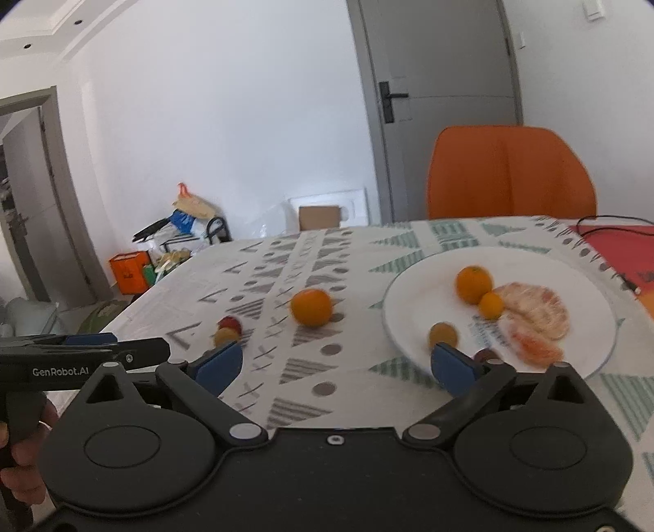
[request] Quick one: depth of the point at (428, 400)?
[reply] Depth: 0.6 feet.
[request] In this picture, how far from the camera is the point at (348, 219)?
[reply] Maybe 5.8 feet.
[request] I'd like to know the distance between the point at (116, 179) and the point at (354, 123).
[reply] Looks like 6.2 feet.
